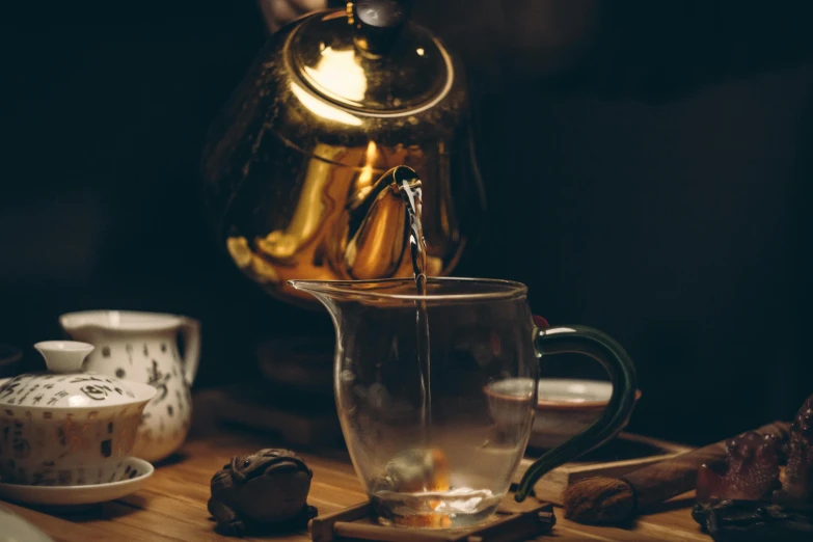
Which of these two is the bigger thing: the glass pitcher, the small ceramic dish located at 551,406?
The glass pitcher
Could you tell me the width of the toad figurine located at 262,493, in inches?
Around 1.7 inches
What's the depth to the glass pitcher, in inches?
Around 22.9 inches
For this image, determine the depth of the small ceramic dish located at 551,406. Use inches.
Around 27.0 inches
